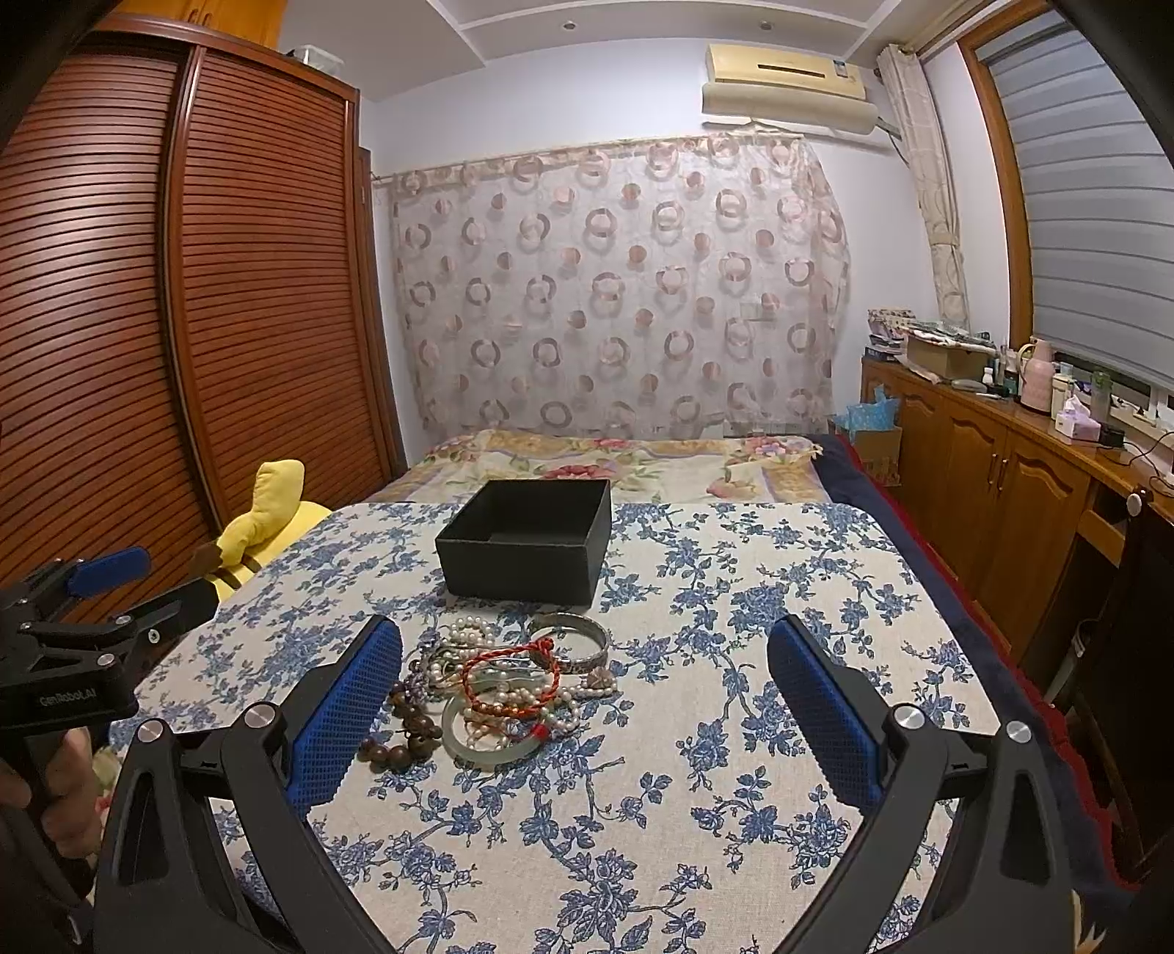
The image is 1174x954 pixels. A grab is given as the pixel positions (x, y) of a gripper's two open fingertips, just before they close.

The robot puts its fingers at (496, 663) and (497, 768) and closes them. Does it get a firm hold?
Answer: Yes

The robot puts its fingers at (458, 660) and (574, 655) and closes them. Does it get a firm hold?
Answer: No

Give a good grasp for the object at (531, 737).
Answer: [[456, 722], [581, 690]]

